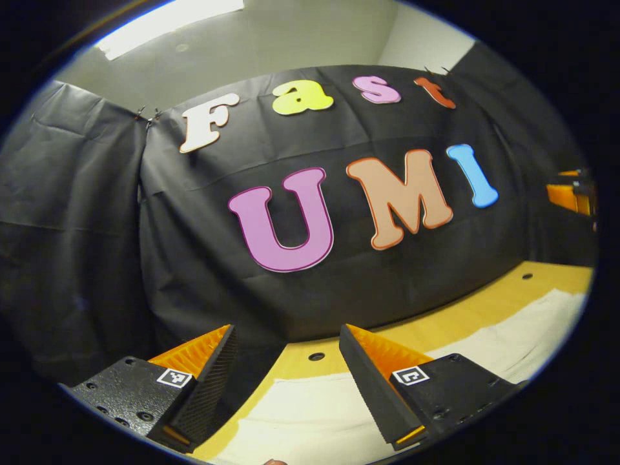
| measured depth of the spot at (342, 168) (centimeters) | 62.1 |
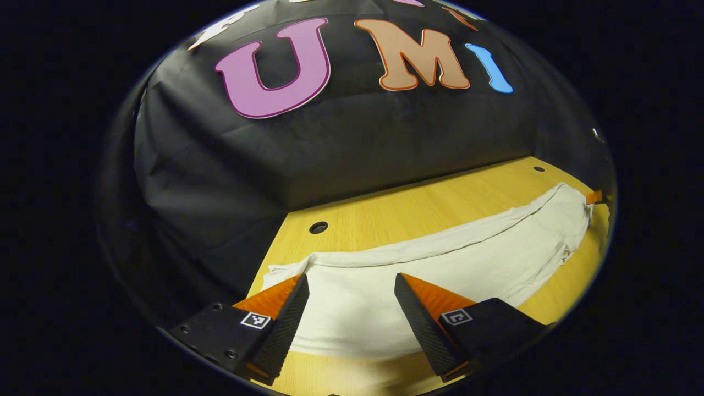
| measured depth of the spot at (268, 274) (centimeters) | 33.5 |
